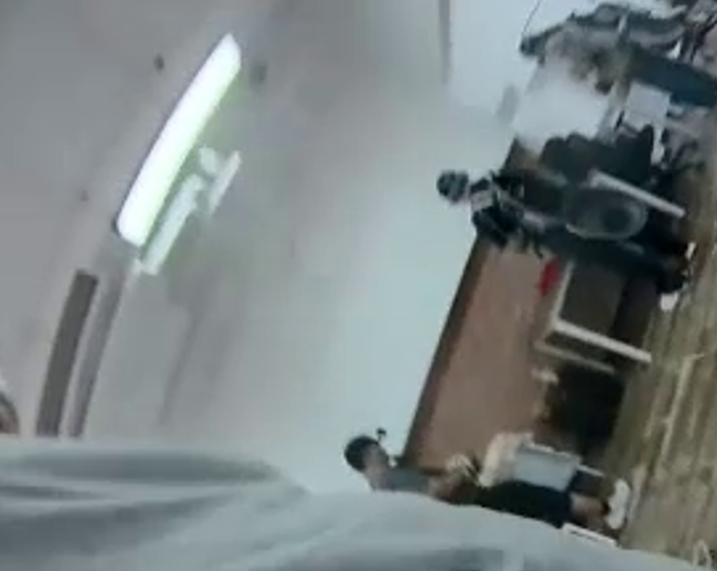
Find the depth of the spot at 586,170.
Close to 2.67 meters.
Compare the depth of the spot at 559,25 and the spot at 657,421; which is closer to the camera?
The spot at 657,421, by the look of it.
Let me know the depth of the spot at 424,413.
The camera is 2.87 meters from the spot at 424,413.
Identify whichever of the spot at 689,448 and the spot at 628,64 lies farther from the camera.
Farther: the spot at 628,64
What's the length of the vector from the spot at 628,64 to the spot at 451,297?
It's about 2.18 meters.
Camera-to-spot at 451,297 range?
2.96 meters, roughly.
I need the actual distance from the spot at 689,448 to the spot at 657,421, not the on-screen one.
0.40 meters
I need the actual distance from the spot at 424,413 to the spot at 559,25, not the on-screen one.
About 3.05 meters, straight-line.
